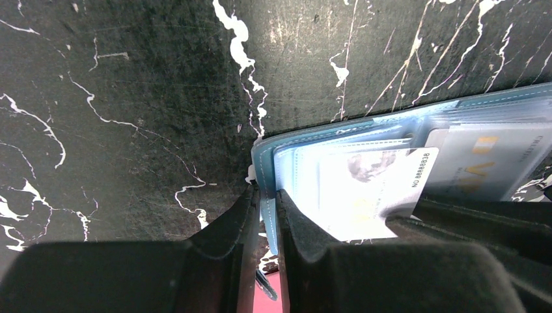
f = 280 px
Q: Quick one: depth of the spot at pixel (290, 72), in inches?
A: 4.2 inches.
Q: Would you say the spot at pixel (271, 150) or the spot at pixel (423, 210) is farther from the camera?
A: The spot at pixel (423, 210).
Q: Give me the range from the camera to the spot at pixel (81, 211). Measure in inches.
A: 5.4 inches.
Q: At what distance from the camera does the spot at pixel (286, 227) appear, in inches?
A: 3.6 inches.
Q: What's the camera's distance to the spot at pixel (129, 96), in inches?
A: 4.0 inches.
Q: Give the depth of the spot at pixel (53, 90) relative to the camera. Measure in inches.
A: 3.7 inches.
